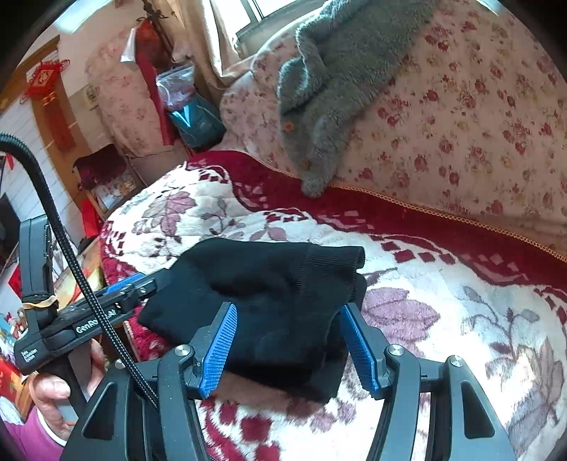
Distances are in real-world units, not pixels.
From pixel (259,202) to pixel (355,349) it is 468 millimetres.
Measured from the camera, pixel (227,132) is 802 millimetres away.
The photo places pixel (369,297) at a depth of 225 millimetres.
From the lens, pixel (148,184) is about 1258 millimetres away.
